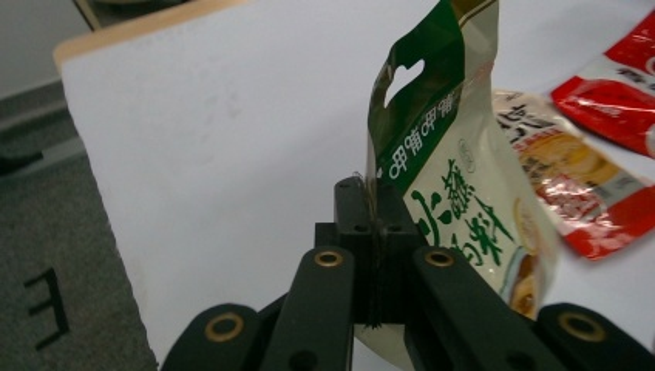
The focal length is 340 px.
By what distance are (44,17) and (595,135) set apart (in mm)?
1467

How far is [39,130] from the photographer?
122.8 cm

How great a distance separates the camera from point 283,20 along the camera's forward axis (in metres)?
0.39

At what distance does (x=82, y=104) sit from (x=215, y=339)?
345 mm

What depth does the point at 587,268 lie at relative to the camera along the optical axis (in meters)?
0.21

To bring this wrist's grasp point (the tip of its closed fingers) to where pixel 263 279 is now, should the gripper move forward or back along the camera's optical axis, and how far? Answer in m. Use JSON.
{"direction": "forward", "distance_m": 0.095}

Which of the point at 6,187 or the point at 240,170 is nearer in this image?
the point at 240,170

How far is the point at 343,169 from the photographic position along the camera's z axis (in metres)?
0.26

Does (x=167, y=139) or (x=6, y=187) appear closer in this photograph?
(x=167, y=139)

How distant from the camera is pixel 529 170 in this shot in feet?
0.77

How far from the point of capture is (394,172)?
127mm

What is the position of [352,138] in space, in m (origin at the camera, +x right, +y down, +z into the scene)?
(0.021, -0.039, 0.278)

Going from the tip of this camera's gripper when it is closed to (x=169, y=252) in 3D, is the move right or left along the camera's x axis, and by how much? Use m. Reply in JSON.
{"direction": "left", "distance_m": 0.114}

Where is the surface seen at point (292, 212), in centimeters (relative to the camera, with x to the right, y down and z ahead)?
(-2.5, 1.9, 23.7)

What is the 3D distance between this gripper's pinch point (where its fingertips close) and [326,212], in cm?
12.4

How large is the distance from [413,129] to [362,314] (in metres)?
0.08

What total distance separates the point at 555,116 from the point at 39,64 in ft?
4.93

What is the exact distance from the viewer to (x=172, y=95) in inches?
12.40

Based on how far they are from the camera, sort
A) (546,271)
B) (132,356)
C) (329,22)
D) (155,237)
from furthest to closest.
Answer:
(132,356)
(329,22)
(155,237)
(546,271)

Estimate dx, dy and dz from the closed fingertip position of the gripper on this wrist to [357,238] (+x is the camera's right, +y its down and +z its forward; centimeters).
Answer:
(-0.2, 0.6, -3.2)

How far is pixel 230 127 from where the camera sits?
0.29 meters

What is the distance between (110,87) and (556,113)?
408 mm

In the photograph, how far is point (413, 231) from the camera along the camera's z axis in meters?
0.08

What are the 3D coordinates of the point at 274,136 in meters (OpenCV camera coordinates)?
(-0.045, -0.041, 0.280)

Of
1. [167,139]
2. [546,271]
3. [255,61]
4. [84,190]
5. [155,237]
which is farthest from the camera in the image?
[84,190]

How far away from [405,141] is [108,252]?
3.469 ft

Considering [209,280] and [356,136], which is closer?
[209,280]
